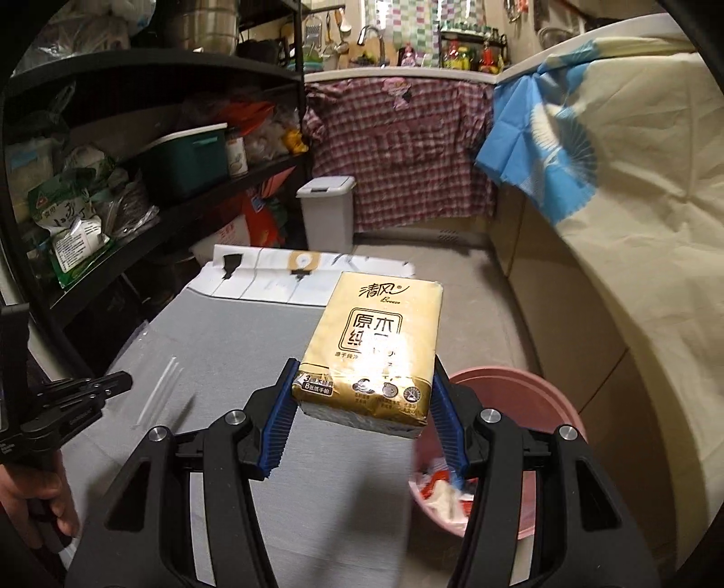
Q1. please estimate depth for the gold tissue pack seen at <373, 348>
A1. Its depth is about 4.2 in.

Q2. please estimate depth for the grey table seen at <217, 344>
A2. Its depth is about 14.7 in.

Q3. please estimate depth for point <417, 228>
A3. Its depth is about 50.3 in.

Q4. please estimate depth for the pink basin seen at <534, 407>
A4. Its depth is about 13.3 in.

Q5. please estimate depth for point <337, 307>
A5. Its depth is about 5.0 in.

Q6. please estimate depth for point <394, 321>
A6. Its depth is about 4.6 in.

